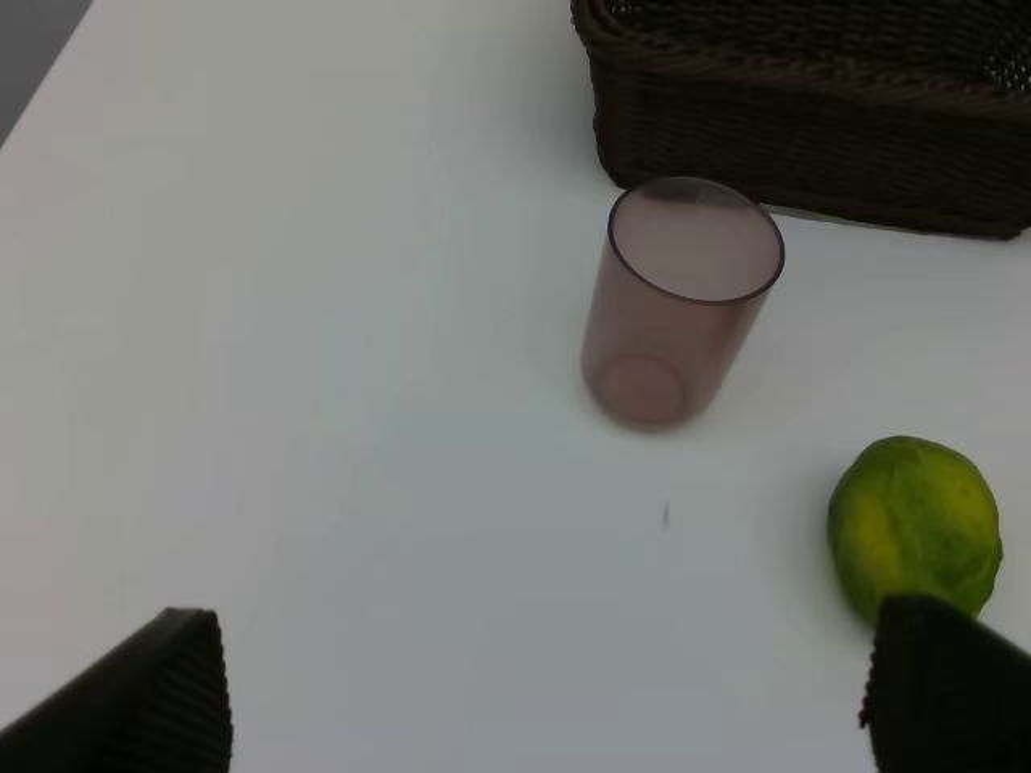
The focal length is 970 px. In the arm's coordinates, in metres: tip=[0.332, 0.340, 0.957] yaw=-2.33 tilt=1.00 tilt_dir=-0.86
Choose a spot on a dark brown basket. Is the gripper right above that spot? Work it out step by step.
Dark brown basket: at (875, 111)
Where the gripper would land: below the image
Gap right in the image: about 0.191 m
Gap up in the image: about 0.319 m
Image right, in the arm's axes = (cos(yaw), sin(yaw)) = (cos(-2.33), sin(-2.33)) = (-0.688, -0.725)
Image up, in the arm's axes = (-sin(yaw), cos(yaw)) = (0.725, -0.688)
Move = gap right * image right + gap up * image up = 0.191 * (-0.688, -0.725) + 0.319 * (0.725, -0.688) = (0.100, -0.358) m
New position = tip + move = (0.332, 0.340) + (0.100, -0.358) = (0.432, -0.018) m
Distance to move = sqrt(0.100^2 + (-0.358)^2) = 0.372 m
Lined up (within 0.02 m)? 0.372 >= 0.02, so no
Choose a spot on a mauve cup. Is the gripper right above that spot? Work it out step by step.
Mauve cup: at (693, 258)
Where the gripper would land: below the image
Gap right in the image: about 0.097 m
Gap up in the image: about 0.227 m
Image right, in the arm's axes = (cos(yaw), sin(yaw)) = (cos(-2.33), sin(-2.33)) = (-0.688, -0.725)
Image up, in the arm's axes = (-sin(yaw), cos(yaw)) = (0.725, -0.688)
Move = gap right * image right + gap up * image up = 0.097 * (-0.688, -0.725) + 0.227 * (0.725, -0.688) = (0.098, -0.227) m
New position = tip + move = (0.332, 0.340) + (0.098, -0.227) = (0.430, 0.113) m
Distance to move = sqrt(0.098^2 + (-0.227)^2) = 0.247 m
Lined up (within 0.02 m)? 0.247 >= 0.02, so no
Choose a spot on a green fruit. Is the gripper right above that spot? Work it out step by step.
Green fruit: at (914, 514)
Where the gripper would land: below the image
Gap right in the image: about 0.171 m
Gap up in the image: about 0.119 m
Image right, in the arm's axes = (cos(yaw), sin(yaw)) = (cos(-2.33), sin(-2.33)) = (-0.688, -0.725)
Image up, in the arm's axes = (-sin(yaw), cos(yaw)) = (0.725, -0.688)
Move = gap right * image right + gap up * image up = 0.171 * (-0.688, -0.725) + 0.119 * (0.725, -0.688) = (-0.031, -0.206) m
New position = tip + move = (0.332, 0.340) + (-0.031, -0.206) = (0.301, 0.134) m
Distance to move = sqrt((-0.031)^2 + (-0.206)^2) = 0.208 m
Lined up (within 0.02 m)? 0.208 >= 0.02, so no
